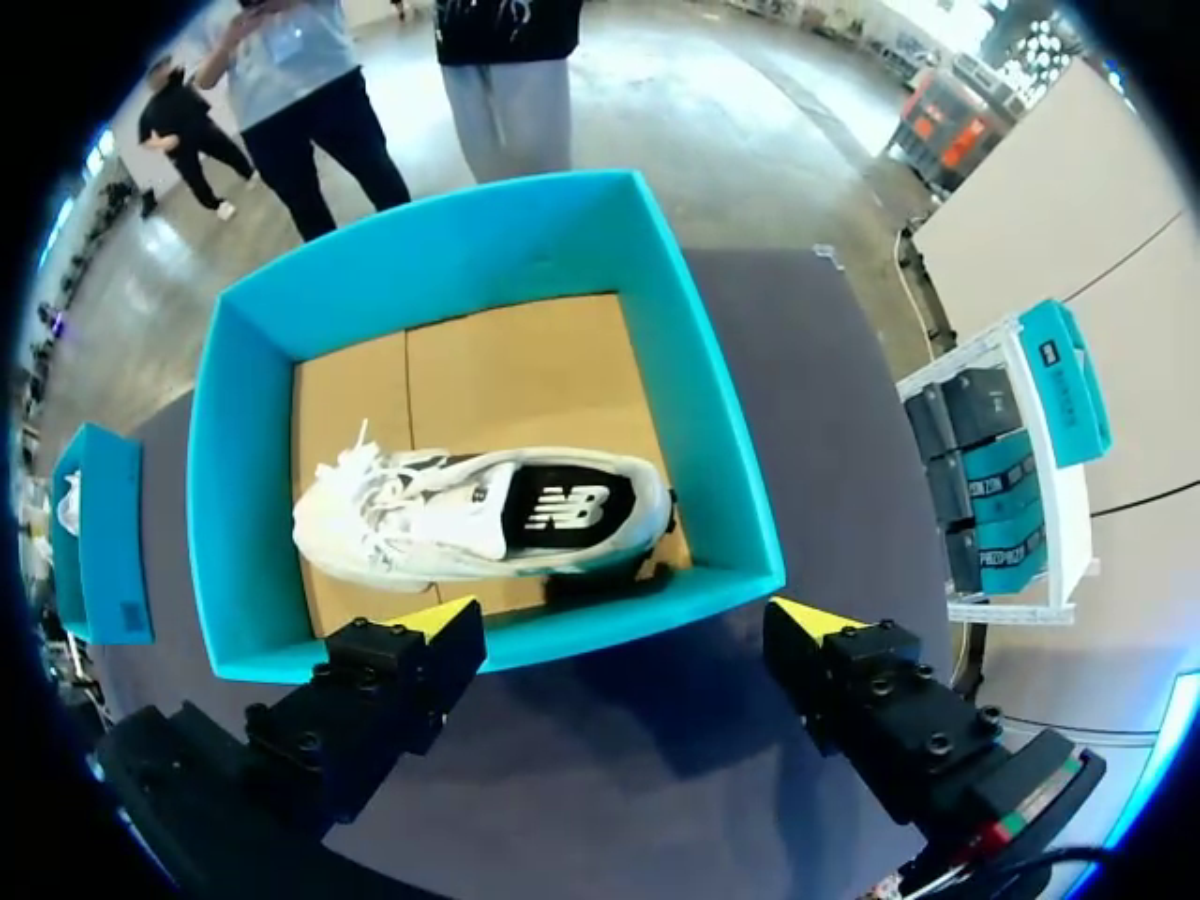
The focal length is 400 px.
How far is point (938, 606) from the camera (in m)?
0.34
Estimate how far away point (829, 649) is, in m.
0.07
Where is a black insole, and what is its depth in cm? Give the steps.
Pixel: (559, 507)
Opposite edges: (505, 508), (632, 508)
Apparent size = 632 − 505 = 127 px
Actual size ≈ 6.7 cm
Depth = focal length × actual size / apparent size = 400 × 6.7 / 127 = 21.1 cm
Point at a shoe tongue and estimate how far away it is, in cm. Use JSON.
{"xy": [460, 516], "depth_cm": 19.7}
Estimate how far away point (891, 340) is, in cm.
143.5
